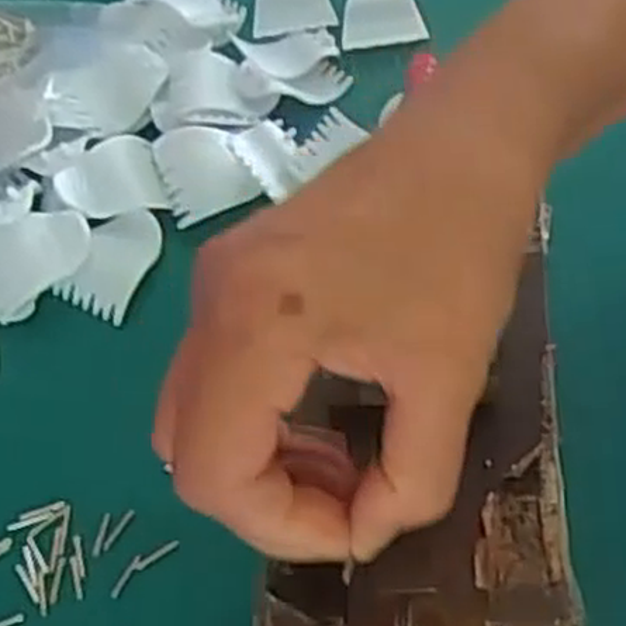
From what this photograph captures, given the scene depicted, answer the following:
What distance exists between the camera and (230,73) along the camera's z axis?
463 millimetres

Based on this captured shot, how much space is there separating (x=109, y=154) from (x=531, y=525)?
23.2 centimetres

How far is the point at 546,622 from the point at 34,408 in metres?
0.201

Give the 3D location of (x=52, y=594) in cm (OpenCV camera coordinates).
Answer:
(-8.5, 9.4, 35.6)

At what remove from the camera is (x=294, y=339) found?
0.784 feet

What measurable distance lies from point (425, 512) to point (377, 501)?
1.3 cm

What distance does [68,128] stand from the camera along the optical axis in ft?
1.495

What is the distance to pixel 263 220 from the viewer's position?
255 mm

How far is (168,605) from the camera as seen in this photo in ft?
1.134

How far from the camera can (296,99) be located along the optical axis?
453mm

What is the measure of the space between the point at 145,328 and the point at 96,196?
0.061 meters

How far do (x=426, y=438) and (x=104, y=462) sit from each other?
0.161m

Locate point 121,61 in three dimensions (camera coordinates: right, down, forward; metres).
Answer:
(-0.082, -0.110, 0.469)

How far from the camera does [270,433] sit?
0.822 feet

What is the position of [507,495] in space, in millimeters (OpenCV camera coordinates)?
(66, 62, 341)

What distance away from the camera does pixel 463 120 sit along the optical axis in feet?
0.840

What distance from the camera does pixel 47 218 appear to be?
422mm
